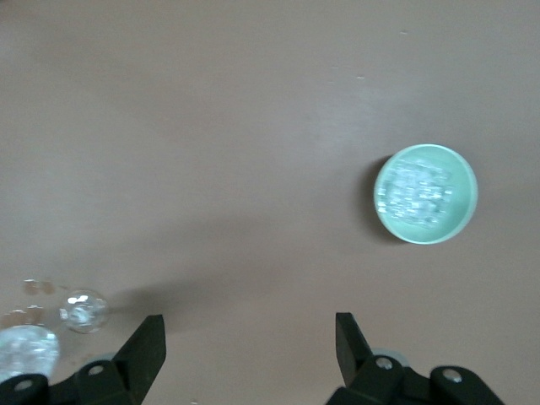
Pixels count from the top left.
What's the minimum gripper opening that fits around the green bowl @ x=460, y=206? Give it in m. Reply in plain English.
The physical width of the green bowl @ x=460, y=206 comes out to 0.136 m.
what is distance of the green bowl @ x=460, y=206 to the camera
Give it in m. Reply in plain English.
The estimated depth of the green bowl @ x=460, y=206 from the camera is 0.453 m.
